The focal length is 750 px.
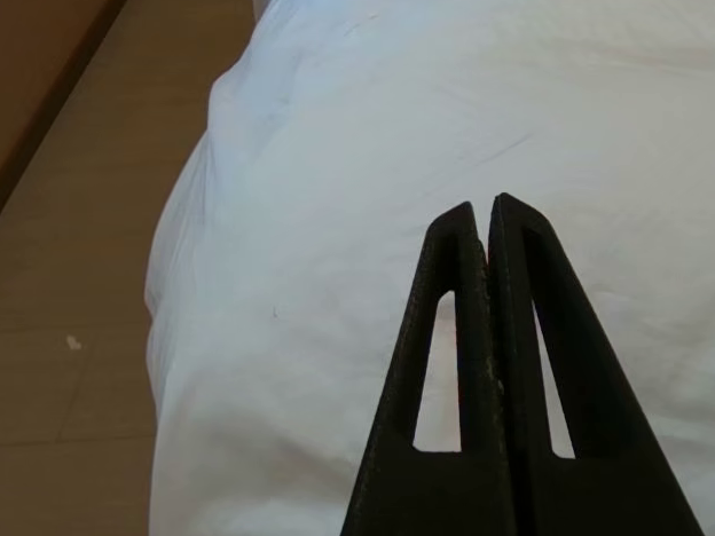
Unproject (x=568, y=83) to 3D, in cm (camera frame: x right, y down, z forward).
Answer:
(9.9, -8.7, 34.2)

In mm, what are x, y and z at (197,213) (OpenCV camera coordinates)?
(-95, -33, 461)

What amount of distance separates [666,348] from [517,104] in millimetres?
132

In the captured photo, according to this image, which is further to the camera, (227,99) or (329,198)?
(227,99)

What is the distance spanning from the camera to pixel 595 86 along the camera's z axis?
0.34 metres

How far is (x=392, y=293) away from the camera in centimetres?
32.5

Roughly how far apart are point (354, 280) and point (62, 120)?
137.5 cm

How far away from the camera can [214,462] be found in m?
0.38

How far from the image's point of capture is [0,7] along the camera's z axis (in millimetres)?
1474

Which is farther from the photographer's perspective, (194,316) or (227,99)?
(227,99)

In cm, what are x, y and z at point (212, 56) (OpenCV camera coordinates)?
(-31.0, -45.9, 164.4)

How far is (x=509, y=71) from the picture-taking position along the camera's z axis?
1.173 ft

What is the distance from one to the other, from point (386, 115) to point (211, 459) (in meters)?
0.19

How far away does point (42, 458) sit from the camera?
98.5 cm

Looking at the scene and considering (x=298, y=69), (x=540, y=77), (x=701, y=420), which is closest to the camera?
(x=701, y=420)

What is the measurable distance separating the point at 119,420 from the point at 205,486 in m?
0.67

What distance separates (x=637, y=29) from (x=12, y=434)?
0.95 m

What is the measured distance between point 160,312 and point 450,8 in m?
0.25

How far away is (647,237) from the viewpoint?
0.29 m

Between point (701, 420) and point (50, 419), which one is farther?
point (50, 419)

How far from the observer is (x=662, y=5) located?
371mm

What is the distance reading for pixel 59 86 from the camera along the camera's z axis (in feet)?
5.40

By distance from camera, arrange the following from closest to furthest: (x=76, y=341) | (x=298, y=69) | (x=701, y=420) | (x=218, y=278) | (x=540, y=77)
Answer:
(x=701, y=420) → (x=540, y=77) → (x=218, y=278) → (x=298, y=69) → (x=76, y=341)
